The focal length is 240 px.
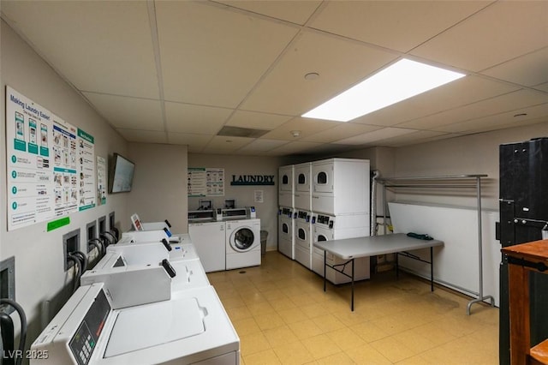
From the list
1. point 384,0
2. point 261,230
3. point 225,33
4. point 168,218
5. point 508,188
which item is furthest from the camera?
point 261,230

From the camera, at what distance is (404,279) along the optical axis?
13.1 ft

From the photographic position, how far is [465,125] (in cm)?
281

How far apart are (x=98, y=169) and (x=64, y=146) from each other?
73 centimetres

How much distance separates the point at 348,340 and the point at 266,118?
241 cm

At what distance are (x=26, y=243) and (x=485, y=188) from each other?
14.8ft

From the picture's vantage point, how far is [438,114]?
93.2 inches

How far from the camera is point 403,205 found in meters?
4.11

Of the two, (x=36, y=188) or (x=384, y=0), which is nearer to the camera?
(x=384, y=0)

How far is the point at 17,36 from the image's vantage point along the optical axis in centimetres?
107

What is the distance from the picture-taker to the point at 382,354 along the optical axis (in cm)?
224

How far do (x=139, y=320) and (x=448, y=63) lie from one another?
2.22 meters

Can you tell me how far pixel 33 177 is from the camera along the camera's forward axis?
1.15 m

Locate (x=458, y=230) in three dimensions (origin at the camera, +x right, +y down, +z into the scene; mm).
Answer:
(2618, 687, 3426)

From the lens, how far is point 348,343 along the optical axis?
2.41 m

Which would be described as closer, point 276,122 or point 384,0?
point 384,0

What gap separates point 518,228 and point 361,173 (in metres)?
2.41

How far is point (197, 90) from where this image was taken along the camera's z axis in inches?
68.5

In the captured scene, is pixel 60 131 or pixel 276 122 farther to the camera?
pixel 276 122

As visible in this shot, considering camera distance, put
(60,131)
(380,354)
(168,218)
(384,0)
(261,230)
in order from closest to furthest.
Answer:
(384,0) < (60,131) < (380,354) < (168,218) < (261,230)

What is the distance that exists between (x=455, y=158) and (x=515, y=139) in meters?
0.69

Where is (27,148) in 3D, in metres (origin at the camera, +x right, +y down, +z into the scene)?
(-1.14, -0.16, 1.11)

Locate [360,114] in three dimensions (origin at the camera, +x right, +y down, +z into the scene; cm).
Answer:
(85, -67, 239)
